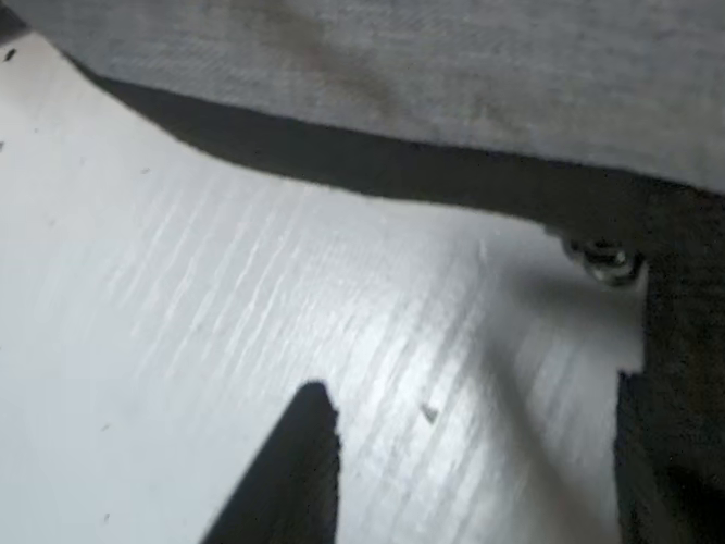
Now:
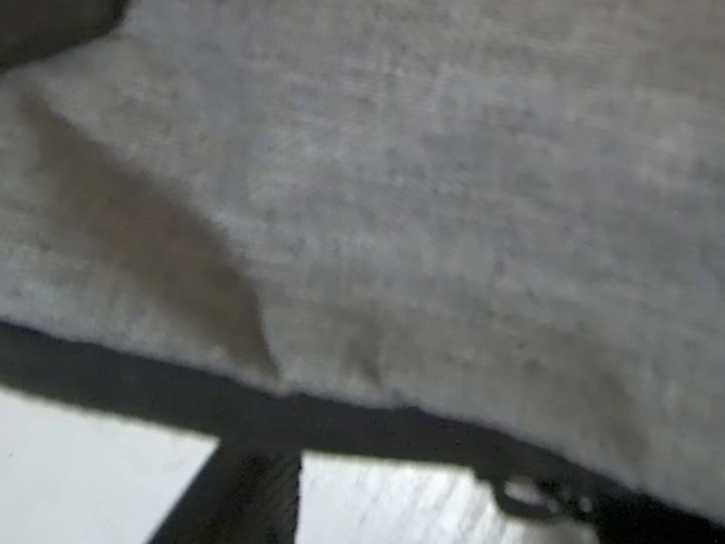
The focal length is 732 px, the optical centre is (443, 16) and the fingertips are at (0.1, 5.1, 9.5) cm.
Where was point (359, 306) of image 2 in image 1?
[476, 67]
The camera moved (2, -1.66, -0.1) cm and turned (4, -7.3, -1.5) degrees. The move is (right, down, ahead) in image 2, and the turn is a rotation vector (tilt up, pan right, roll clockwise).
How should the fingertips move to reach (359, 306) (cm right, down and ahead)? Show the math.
Same point in image 1: (476, 67)
Lens distortion: small
Without the rotation = (476, 67) rotated by (-4, 7.3, 1.5) degrees = (569, 122)
Shift in x = 569 - 359 = 210 px
Pixels from centre = 569 - 443 = 126 px
Depth = (focal length * move right - pixels from centre * move ahead) / shift = (732 * 2 - 126 * (-0.1)) / 210 = (1464 - (-12.6)) / 210 = 1476.6 / 210 = 7.0 cm
Right of the camera: about -0.8 cm
Down from the camera: about 2.6 cm
Offset = (right, down, depth) - fingertips = (-0.8, 2.6, 7.0) - (0.1, 5.1, 9.5) = (-0.9, -2.5, -2.5) cm
Between the fingers? no
